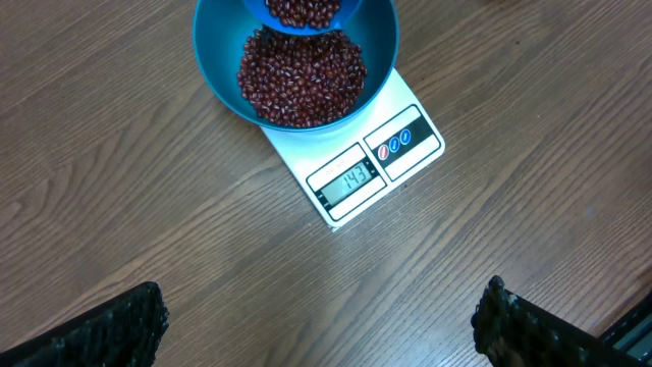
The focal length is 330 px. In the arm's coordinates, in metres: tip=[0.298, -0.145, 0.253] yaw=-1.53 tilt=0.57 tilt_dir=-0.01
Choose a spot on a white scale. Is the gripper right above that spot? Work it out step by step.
White scale: at (351, 161)
Going straight down, the gripper lands at: (317, 243)
Offset right in the image ~ 0.034 m
Offset up in the image ~ 0.085 m
Image right, in the arm's axes = (cos(yaw), sin(yaw)) = (cos(-1.53), sin(-1.53)) = (0.041, -0.999)
Image up, in the arm's axes = (-sin(yaw), cos(yaw)) = (0.999, 0.041)
Move = offset right * image right + offset up * image up = 0.034 * (0.041, -0.999) + 0.085 * (0.999, 0.041) = (0.086, -0.030) m
Target = tip + move = (0.298, -0.145) + (0.086, -0.030) = (0.384, -0.175) m
Length of the move = sqrt(0.086**2 + (-0.030)**2) = 0.091 m
Lined up (within 0.02 m)? 0.091 >= 0.02, so no
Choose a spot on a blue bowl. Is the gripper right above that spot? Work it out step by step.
Blue bowl: at (227, 23)
Going straight down, the gripper lands at: (317, 243)
Offset right in the image ~ -0.087 m
Offset up in the image ~ 0.204 m
Image right, in the arm's axes = (cos(yaw), sin(yaw)) = (cos(-1.53), sin(-1.53)) = (0.041, -0.999)
Image up, in the arm's axes = (-sin(yaw), cos(yaw)) = (0.999, 0.041)
Move = offset right * image right + offset up * image up = -0.087 * (0.041, -0.999) + 0.204 * (0.999, 0.041) = (0.200, 0.095) m
Target = tip + move = (0.298, -0.145) + (0.200, 0.095) = (0.498, -0.050) m
Length of the move = sqrt(0.200**2 + 0.095**2) = 0.221 m
Lined up (within 0.02 m)? 0.221 >= 0.02, so no
